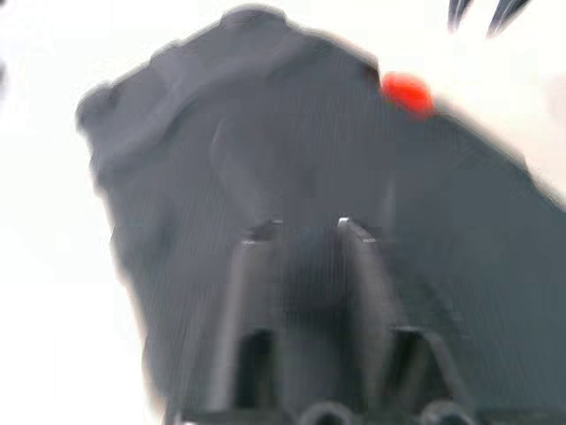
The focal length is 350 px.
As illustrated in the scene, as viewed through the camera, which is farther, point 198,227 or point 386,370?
point 198,227

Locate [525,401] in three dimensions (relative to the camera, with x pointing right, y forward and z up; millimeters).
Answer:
(67, 96, -52)

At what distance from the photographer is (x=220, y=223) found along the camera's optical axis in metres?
0.14

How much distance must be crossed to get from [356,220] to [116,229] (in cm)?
10.3

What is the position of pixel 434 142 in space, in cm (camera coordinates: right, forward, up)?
(6.2, 14.2, 2.9)

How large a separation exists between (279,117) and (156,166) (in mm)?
63

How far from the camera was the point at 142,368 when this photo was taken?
116mm

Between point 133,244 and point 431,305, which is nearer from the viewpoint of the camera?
point 431,305

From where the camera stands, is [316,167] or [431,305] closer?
[431,305]

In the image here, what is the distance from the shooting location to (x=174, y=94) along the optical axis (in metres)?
0.19

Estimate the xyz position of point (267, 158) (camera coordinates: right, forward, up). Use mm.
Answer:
(-7, 152, 24)

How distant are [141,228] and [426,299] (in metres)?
0.12

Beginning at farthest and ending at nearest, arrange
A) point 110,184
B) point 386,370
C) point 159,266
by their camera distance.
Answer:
point 110,184 → point 159,266 → point 386,370

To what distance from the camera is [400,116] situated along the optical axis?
15.1cm

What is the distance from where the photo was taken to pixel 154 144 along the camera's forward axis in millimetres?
171

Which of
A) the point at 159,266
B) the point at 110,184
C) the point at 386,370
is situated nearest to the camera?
the point at 386,370

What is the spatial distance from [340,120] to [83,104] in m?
0.15

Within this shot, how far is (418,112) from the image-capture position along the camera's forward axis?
151 mm

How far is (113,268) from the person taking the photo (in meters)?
0.14

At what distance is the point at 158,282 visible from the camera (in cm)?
13.1

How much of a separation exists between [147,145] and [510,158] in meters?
0.16

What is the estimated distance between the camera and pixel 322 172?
14.1cm
